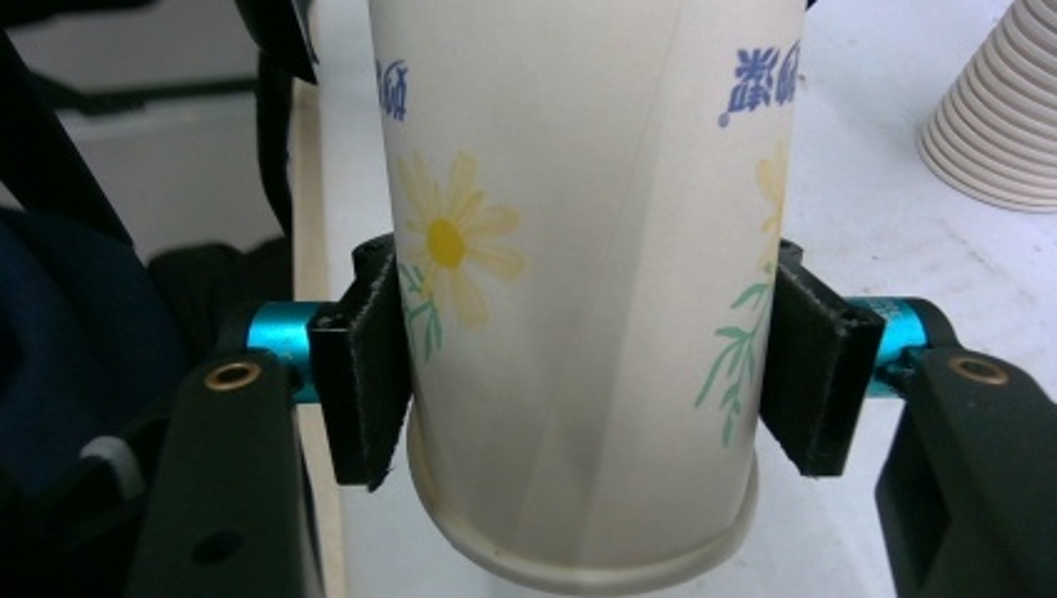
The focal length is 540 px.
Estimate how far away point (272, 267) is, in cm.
34.8
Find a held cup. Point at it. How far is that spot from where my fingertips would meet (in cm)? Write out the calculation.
Where the fingertips would meet: at (570, 330), depth ≈ 11.2 cm
Held cup: at (579, 287), depth ≈ 6.9 cm
Ahead = object depth − fingertip depth = 6.9 − 11.2 = -4.3 cm
Right of the fingertips ≈ -0.2 cm
Down from the fingertips ≈ -0.8 cm
Total distance = √(ahead² + right² + down²) = √((-4.3)² + (-0.2)² + (-0.8)²) = 4.4 cm
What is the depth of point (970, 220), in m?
0.234
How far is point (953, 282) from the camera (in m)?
0.214
